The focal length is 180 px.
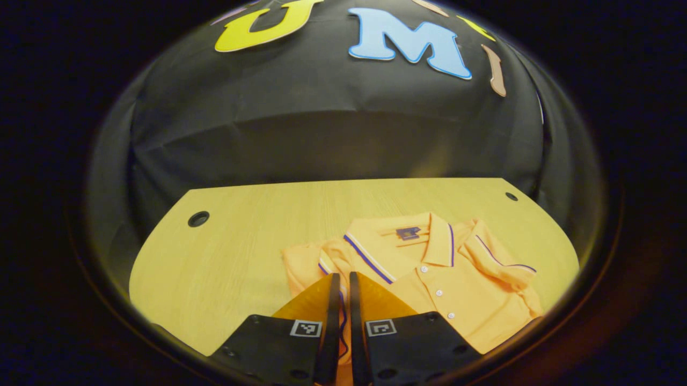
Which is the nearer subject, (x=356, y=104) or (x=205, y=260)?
(x=205, y=260)

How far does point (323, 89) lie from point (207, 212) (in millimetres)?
411

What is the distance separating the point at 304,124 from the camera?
36.8 cm

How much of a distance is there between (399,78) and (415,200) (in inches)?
13.60

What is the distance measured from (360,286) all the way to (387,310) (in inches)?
1.44

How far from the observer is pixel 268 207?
12.42 inches

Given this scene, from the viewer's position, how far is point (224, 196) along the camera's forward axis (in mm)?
344

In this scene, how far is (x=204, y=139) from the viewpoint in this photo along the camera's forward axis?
34.3 cm

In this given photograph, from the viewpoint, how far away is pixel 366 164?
0.439m

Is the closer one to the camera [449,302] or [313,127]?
[449,302]

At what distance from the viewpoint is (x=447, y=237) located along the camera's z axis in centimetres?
23.1

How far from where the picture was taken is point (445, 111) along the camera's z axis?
14.23 inches

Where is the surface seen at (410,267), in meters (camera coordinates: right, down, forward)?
(0.085, 0.103, 0.190)

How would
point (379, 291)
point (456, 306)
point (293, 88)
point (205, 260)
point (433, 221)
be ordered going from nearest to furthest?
point (379, 291) < point (456, 306) < point (205, 260) < point (433, 221) < point (293, 88)

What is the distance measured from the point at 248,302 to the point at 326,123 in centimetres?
41.7

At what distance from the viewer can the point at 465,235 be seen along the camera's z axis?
0.227 metres

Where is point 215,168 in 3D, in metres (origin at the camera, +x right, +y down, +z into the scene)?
(-0.377, -0.094, 0.397)

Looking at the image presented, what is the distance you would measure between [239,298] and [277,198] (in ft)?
0.793

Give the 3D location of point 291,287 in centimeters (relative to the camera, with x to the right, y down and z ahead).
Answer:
(-5.9, 11.6, 16.3)

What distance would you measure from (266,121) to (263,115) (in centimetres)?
2.1

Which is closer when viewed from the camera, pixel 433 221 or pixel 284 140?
pixel 433 221

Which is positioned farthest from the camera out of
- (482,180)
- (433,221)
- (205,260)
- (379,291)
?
(482,180)

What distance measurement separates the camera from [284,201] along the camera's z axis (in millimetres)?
335
